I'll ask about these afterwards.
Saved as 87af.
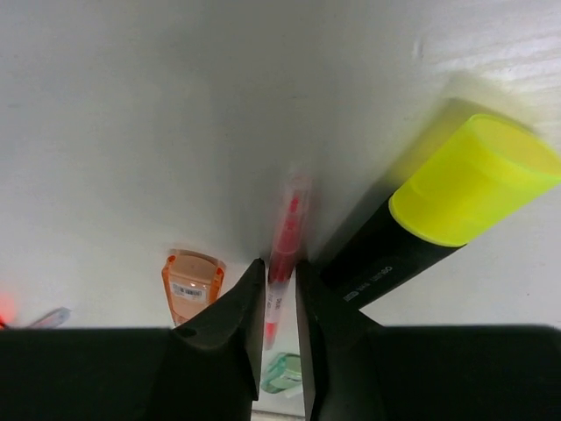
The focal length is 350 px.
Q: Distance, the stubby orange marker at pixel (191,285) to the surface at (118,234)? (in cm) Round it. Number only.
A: 4
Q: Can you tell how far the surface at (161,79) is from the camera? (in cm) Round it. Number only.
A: 9
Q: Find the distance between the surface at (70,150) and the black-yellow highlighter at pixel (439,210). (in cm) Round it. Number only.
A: 12
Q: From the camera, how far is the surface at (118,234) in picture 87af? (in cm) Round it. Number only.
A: 15
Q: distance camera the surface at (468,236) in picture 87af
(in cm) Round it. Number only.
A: 9
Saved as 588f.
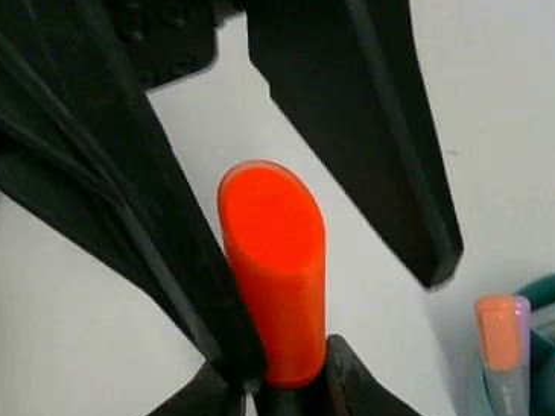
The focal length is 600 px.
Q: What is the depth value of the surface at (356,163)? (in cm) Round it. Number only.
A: 12
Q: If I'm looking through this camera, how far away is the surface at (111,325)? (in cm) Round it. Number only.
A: 51
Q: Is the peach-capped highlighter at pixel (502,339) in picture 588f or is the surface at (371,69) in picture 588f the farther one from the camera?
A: peach-capped highlighter at pixel (502,339) in picture 588f
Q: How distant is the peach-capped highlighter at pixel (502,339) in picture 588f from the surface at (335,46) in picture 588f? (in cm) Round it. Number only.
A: 29
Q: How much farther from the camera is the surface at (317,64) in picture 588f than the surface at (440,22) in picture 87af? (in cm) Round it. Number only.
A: 5
